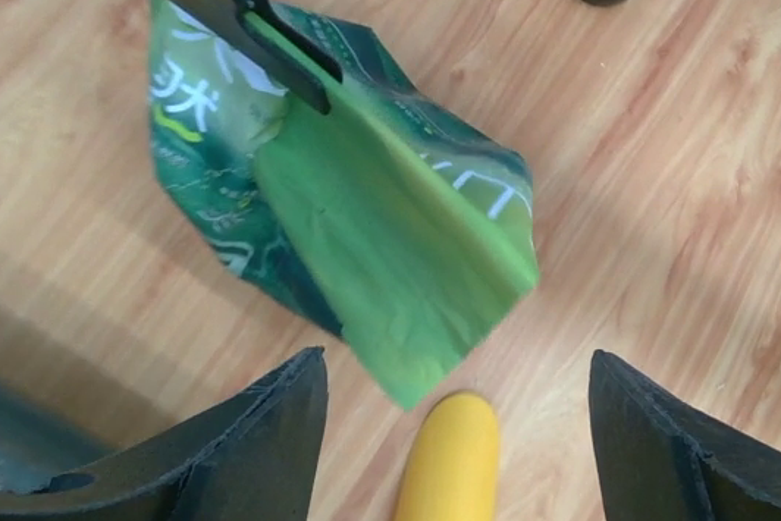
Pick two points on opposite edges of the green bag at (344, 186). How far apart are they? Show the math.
Real size ≈ 18.3 cm
Opposite edges: (153, 26), (500, 318)
Size in pixels = √((500 − 153)² + (318 − 26)²) = 454 px
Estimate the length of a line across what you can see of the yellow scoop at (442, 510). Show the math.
Real size ≈ 5.8 cm
Opposite edges: (396, 506), (492, 516)
Size in pixels = √((492 − 396)² + (516 − 506)²) = 97 px
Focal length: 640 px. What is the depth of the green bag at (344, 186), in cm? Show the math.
Depth = focal length × real size / size in pixels = 640 × 18.3 / 454 = 25.8 cm
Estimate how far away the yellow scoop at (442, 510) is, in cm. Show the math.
Depth = focal length × real size / size in pixels = 640 × 5.8 / 97 = 38.3 cm
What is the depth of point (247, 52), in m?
0.234
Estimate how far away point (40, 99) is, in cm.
37.7
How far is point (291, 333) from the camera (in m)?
0.394
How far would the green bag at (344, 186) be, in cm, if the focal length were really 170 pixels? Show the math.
Depth = focal length × real size / size in pixels = 170 × 18.3 / 454 = 6.9 cm
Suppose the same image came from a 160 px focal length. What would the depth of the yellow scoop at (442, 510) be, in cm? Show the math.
Depth = focal length × real size / size in pixels = 160 × 5.8 / 97 = 9.6 cm
